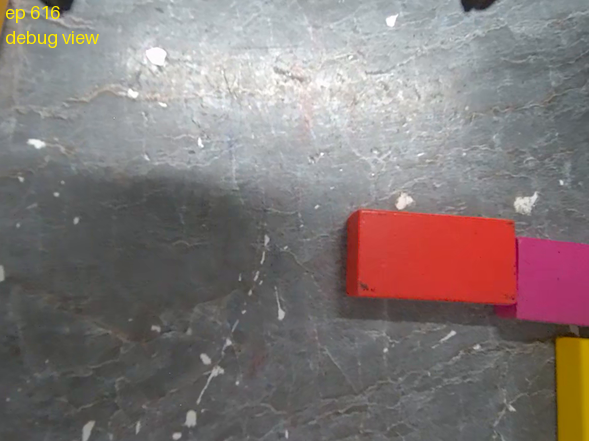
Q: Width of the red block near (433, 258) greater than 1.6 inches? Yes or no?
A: No
